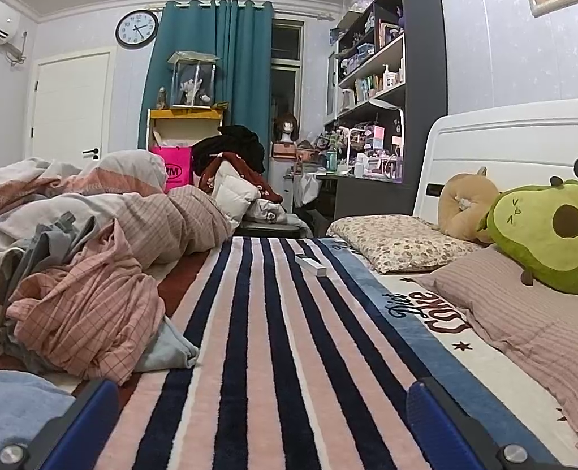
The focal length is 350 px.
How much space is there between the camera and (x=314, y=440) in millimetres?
300

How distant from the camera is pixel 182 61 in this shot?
100.47 inches

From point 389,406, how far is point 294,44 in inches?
130.68

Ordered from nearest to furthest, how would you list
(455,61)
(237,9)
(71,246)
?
(71,246), (455,61), (237,9)

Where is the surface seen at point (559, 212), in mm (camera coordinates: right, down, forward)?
(633, -76, 629)

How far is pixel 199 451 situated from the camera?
0.267 meters

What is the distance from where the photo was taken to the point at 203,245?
3.321ft

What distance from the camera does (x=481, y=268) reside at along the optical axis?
0.731m

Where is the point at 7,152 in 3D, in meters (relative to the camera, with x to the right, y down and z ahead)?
(-2.593, -0.877, 2.393)

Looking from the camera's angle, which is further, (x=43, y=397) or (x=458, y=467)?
(x=43, y=397)

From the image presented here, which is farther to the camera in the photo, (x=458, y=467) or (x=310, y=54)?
(x=310, y=54)

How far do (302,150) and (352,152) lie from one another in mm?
731

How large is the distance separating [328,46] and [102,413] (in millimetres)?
3457

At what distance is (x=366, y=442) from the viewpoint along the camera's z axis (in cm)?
29.9

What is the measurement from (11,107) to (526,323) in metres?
3.816

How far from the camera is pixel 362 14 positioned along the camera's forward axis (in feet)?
6.681

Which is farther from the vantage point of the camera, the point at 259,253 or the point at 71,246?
the point at 259,253

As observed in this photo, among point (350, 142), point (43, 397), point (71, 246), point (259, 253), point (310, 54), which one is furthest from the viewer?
point (310, 54)

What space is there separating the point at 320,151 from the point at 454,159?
167.2 cm

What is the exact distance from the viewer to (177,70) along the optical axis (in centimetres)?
261.9

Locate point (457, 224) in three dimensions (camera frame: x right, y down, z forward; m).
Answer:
(0.581, -0.050, 1.101)

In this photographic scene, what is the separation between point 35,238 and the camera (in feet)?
1.217

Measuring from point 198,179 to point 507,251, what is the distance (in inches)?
79.36
